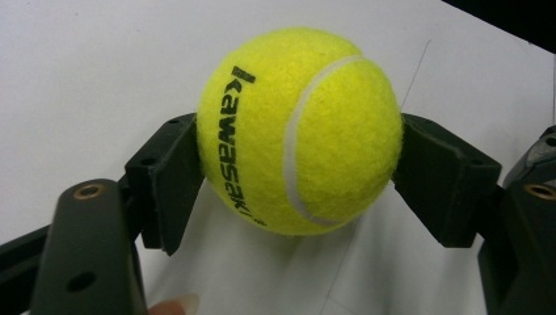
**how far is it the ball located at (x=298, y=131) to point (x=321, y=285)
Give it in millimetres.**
72 mm

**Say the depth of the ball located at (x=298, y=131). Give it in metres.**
0.064 m

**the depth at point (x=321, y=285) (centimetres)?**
11.0 cm

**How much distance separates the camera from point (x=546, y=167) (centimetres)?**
9.3 cm

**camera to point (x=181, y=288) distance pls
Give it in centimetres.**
9.9 cm

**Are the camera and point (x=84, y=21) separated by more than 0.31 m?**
no

